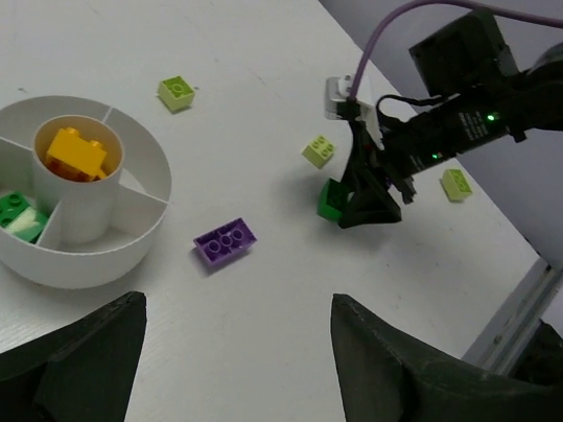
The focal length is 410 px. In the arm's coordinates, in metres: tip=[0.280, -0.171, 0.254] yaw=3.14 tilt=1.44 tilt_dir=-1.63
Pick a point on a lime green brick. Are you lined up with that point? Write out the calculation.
Lime green brick: at (318, 151)
Spot straight below the gripper: (134, 411)
Gap right in the picture ≈ 0.187 m
Gap up in the picture ≈ 0.339 m
Picture right, in the arm's axes = (cos(yaw), sin(yaw)) = (cos(3.14), sin(3.14)) = (-1.000, 0.002)
Picture up, in the arm's axes = (-sin(yaw), cos(yaw)) = (-0.002, -1.000)
Move = gap right × picture right + gap up × picture up = 0.187 × (-1.000, 0.002) + 0.339 × (-0.002, -1.000) = (-0.188, -0.339) m
New position = tip + move = (0.280, -0.171) + (-0.188, -0.339) = (0.092, -0.510) m
Length of the move = √((-0.188)² + (-0.339)²) = 0.388 m
Lined up (within 0.02 m)? 0.388 ≥ 0.02, so no
